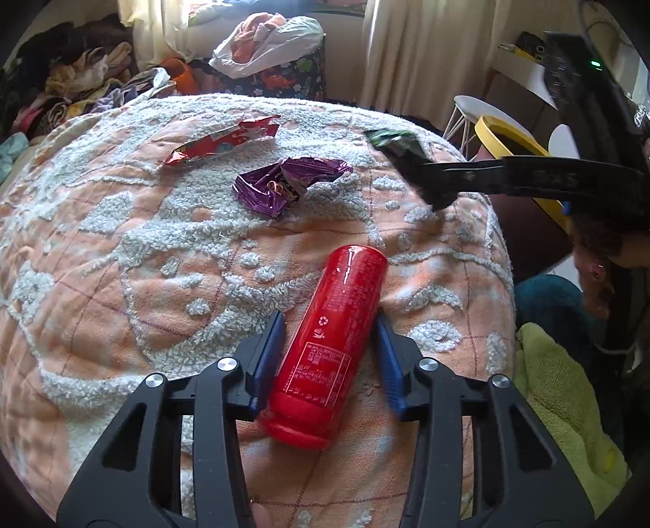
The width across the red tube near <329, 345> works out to 1 inch.
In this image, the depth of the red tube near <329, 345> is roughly 4 inches.
